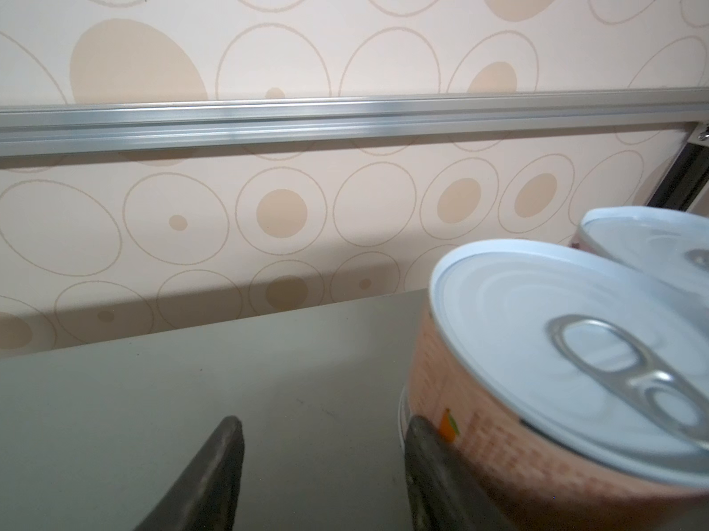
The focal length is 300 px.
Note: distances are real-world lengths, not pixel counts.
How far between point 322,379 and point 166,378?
7.0 centimetres

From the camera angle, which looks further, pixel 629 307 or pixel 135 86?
pixel 135 86

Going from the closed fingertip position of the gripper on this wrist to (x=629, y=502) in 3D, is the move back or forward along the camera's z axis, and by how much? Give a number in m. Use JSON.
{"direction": "back", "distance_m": 0.027}

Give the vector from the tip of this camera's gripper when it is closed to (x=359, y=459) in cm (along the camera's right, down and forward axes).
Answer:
(1.2, 1.6, 1.6)

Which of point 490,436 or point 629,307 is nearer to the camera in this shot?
point 490,436

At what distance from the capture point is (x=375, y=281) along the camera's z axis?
1.402 ft

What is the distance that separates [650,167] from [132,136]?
0.62 metres

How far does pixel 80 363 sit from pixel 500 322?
17.4 cm

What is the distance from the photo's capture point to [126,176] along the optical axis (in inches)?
10.36

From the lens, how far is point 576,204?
449 mm

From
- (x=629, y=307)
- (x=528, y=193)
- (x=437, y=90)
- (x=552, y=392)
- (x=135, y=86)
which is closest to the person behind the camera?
(x=552, y=392)

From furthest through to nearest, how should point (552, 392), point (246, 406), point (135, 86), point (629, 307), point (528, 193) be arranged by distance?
point (528, 193)
point (135, 86)
point (246, 406)
point (629, 307)
point (552, 392)

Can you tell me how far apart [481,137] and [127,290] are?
1.445 feet

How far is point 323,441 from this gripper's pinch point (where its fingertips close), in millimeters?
23

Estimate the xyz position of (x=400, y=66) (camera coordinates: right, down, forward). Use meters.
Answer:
(0.041, -0.175, 0.284)

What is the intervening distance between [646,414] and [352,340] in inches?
4.14

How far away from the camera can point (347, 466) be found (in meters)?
0.11

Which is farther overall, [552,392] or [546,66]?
[546,66]

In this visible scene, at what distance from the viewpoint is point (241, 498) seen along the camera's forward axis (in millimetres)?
96

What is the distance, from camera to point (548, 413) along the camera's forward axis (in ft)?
0.22

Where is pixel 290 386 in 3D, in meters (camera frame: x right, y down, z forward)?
(-0.029, 0.050, 0.130)

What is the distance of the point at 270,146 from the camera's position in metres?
0.29

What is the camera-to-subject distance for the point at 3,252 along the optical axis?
0.26m

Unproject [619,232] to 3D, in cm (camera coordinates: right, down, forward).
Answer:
(10.4, -1.2, 13.0)

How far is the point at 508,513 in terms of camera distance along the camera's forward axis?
0.255ft

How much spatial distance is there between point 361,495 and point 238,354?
0.254 ft

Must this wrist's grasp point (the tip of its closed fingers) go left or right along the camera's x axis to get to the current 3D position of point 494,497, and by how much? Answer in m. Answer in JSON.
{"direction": "right", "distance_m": 0.046}
